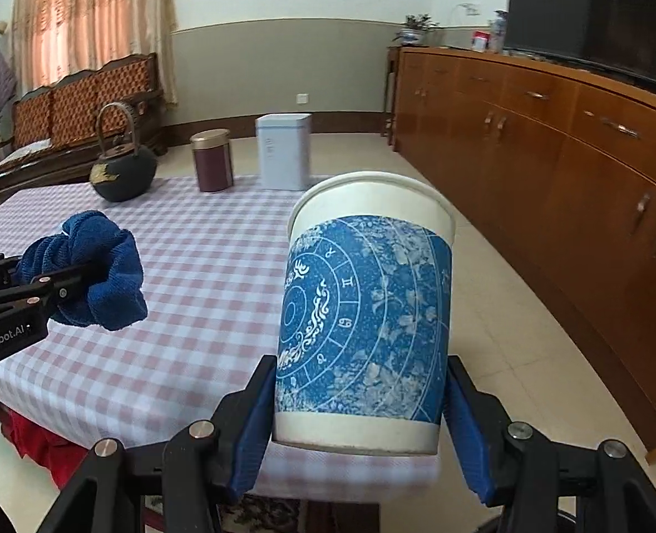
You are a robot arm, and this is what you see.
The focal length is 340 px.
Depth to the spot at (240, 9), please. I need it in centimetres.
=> I'd say 200.3 cm.
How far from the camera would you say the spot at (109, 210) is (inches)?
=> Looks like 21.6 in.
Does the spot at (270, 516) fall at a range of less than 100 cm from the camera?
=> Yes
